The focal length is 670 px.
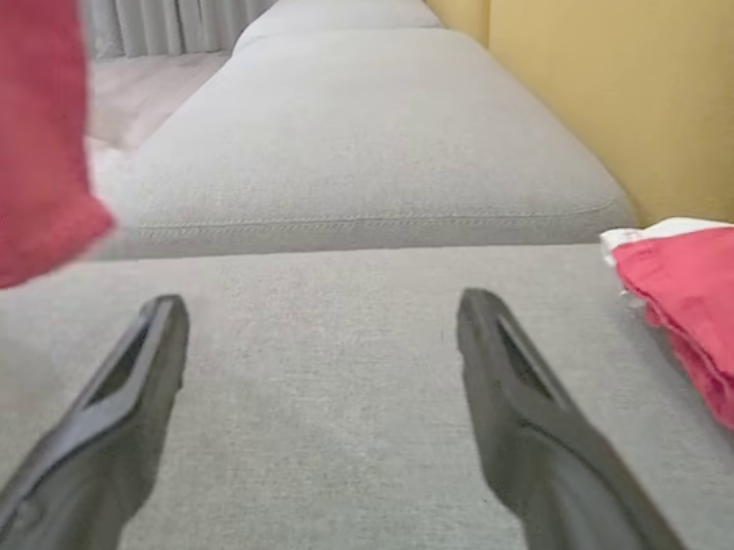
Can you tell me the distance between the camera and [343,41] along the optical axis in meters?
1.302

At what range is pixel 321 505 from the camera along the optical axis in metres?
0.241

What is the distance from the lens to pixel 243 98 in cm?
91.0

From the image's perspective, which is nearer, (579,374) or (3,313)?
(579,374)

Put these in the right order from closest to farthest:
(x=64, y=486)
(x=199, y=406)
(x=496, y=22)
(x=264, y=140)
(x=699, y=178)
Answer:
(x=64, y=486) → (x=199, y=406) → (x=699, y=178) → (x=264, y=140) → (x=496, y=22)

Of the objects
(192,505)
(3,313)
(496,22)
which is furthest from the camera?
(496,22)

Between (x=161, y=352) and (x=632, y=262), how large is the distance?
11.63 inches

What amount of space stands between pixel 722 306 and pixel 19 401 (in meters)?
0.309

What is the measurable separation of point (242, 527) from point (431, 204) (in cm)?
42.4

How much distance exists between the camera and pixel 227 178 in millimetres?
653

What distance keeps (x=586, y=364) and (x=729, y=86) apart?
0.363m

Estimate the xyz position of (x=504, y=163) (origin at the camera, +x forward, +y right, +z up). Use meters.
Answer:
(0.668, 0.134, 0.110)

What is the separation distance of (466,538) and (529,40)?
1.069 m

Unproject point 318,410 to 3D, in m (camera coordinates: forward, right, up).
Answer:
(0.286, -0.021, -0.058)

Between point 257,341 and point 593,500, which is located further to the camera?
point 257,341

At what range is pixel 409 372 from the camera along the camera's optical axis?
311 mm

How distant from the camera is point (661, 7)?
65.3 cm

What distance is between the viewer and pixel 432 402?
29.2 cm

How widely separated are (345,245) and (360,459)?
36.4 centimetres

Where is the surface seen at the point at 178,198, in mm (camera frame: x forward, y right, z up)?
(632, -182, 73)

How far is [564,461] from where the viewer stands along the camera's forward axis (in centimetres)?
7.9

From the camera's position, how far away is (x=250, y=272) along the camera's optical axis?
16.70 inches
